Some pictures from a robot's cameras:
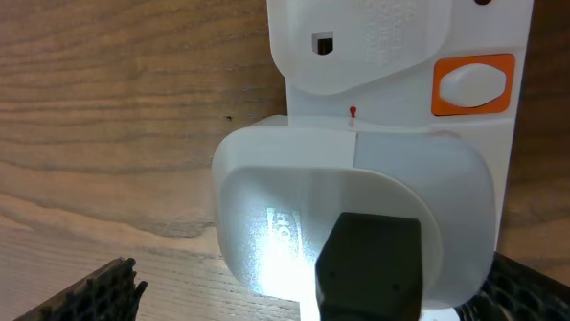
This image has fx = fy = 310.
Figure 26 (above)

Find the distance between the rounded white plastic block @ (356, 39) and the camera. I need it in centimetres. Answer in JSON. {"result_cm": 8.6}
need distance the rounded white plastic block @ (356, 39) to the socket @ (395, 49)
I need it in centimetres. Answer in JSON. {"result_cm": 1.0}
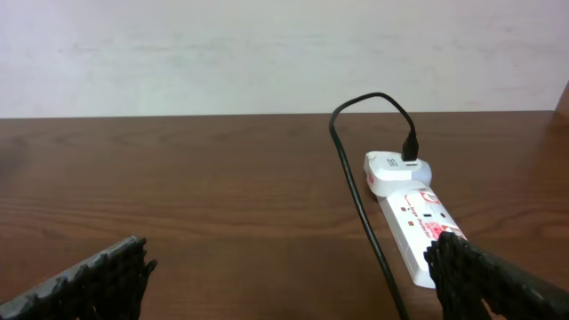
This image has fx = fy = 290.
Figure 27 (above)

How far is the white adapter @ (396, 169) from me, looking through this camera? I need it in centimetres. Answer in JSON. {"result_cm": 33.1}
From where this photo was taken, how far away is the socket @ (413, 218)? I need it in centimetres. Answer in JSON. {"result_cm": 30.5}
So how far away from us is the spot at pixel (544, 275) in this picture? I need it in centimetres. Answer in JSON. {"result_cm": 27.0}
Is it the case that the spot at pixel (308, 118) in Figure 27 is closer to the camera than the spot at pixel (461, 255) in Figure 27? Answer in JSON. {"result": false}
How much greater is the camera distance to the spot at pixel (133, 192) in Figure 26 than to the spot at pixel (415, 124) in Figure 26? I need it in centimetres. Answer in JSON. {"result_cm": 7.8}
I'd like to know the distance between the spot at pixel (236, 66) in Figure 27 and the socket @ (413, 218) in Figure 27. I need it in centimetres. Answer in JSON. {"result_cm": 41.9}
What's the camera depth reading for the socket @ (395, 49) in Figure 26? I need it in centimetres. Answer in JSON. {"result_cm": 8.3}
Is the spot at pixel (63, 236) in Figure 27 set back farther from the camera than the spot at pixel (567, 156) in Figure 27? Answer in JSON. {"result": false}
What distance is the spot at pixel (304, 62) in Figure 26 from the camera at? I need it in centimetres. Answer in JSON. {"result_cm": 9.1}
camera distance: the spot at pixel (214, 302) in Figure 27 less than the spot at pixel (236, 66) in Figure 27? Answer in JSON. {"result": true}
